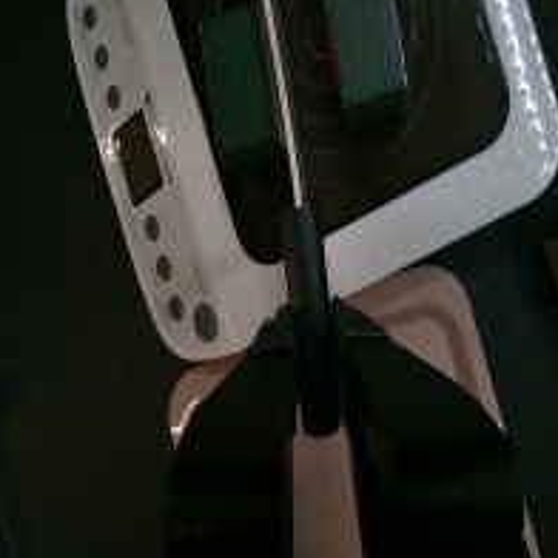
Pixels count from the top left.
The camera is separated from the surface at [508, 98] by 16.2 centimeters.
